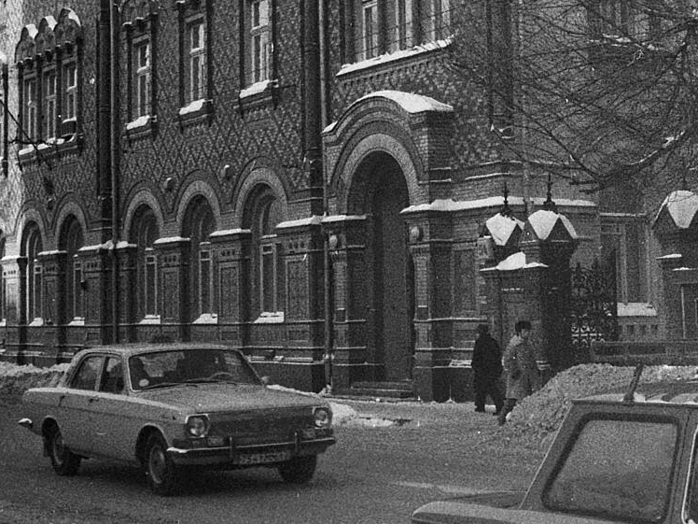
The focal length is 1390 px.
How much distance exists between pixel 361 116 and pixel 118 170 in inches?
448

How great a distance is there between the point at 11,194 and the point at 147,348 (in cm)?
2700

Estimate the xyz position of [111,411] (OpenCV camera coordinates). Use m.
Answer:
(-2.31, 1.45, 13.82)

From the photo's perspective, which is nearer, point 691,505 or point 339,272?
point 691,505

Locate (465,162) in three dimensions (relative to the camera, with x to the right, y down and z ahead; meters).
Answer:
(1.86, -1.60, 22.22)

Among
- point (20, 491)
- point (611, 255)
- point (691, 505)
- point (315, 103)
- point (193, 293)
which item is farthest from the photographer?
point (193, 293)

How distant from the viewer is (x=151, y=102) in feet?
106

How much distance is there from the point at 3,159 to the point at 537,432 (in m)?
27.3

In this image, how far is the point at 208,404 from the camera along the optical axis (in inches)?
511

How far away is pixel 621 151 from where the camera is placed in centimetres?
1836

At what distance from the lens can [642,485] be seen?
487cm

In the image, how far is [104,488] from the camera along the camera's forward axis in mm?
13751

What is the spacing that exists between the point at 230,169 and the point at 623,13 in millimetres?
12166

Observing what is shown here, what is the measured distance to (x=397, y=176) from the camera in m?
24.4

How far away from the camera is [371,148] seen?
937 inches

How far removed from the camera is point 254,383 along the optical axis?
46.3ft

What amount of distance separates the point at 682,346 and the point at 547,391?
41.0 feet

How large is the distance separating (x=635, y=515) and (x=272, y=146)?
2263cm

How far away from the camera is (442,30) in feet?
72.5

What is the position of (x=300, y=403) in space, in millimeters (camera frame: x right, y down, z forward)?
(-454, 1335, 13392)

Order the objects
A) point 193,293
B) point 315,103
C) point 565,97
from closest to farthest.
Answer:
point 565,97
point 315,103
point 193,293

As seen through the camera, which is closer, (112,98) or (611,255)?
(611,255)

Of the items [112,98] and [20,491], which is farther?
[112,98]
